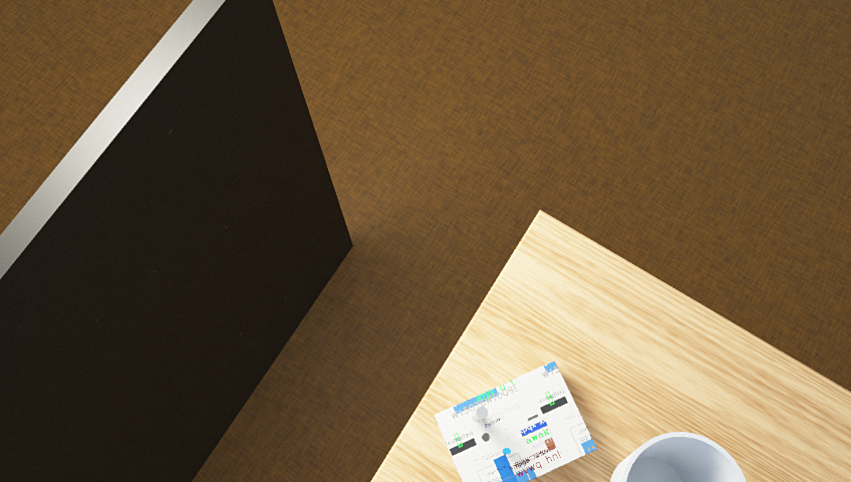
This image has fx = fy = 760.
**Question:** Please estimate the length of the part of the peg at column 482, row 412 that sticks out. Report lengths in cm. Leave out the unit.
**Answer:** 5

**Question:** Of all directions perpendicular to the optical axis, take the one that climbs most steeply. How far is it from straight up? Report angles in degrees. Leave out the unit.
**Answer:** 74

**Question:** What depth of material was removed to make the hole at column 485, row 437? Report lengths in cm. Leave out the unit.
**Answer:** 1

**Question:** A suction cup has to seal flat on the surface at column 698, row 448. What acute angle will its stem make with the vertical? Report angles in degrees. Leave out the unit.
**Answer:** 81

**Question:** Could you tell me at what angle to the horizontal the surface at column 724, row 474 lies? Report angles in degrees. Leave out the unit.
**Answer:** 81

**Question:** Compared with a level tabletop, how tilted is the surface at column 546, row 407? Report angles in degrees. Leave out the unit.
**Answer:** 0

